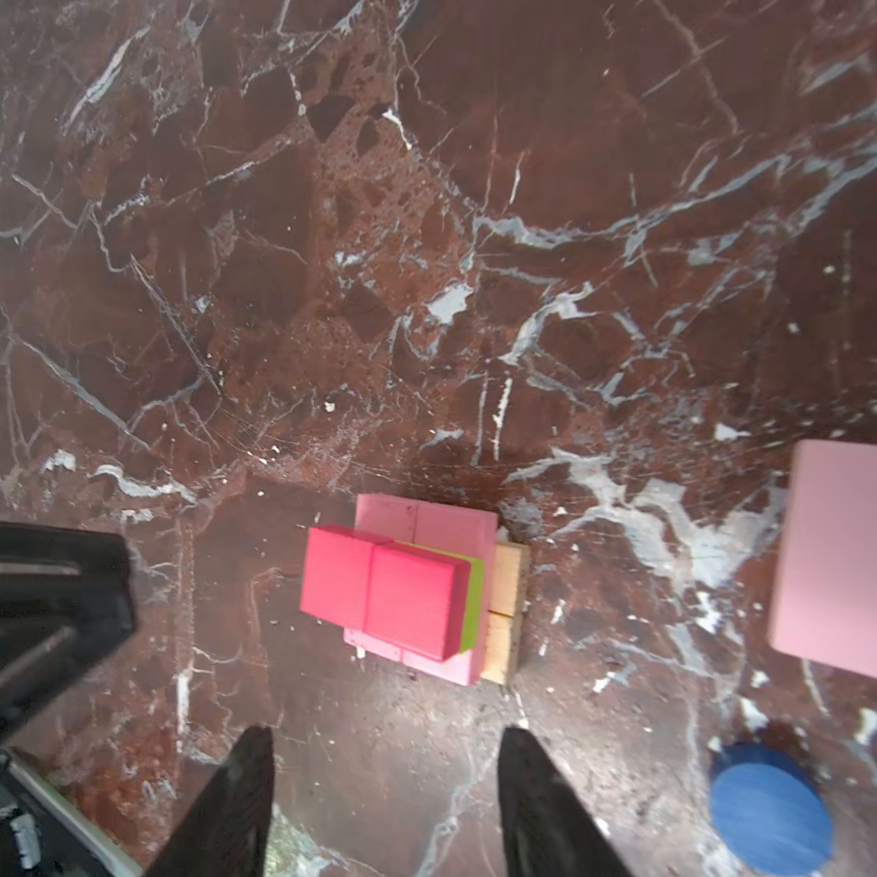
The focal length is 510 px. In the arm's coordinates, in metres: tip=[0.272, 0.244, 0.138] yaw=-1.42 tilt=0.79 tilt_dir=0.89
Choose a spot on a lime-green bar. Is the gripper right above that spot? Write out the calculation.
Lime-green bar: pixel (474, 606)
Where the gripper would land: (558, 619)
Gap right in the picture: about -0.020 m
Gap up in the picture: about 0.007 m
Picture right, in the arm's axes = (cos(yaw), sin(yaw)) = (cos(-1.42), sin(-1.42)) = (0.150, -0.989)
Picture up, in the arm's axes = (-sin(yaw), cos(yaw)) = (0.989, 0.150)
Move = gap right * picture right + gap up * picture up = -0.020 * (0.150, -0.989) + 0.007 * (0.989, 0.150) = (0.004, 0.021) m
Goal = tip + move = (0.272, 0.244) + (0.004, 0.021) = (0.276, 0.265) m
Distance to move = sqrt(0.004^2 + 0.021^2) = 0.021 m
Lined up (within 0.02 m)? 0.021 >= 0.02, so no
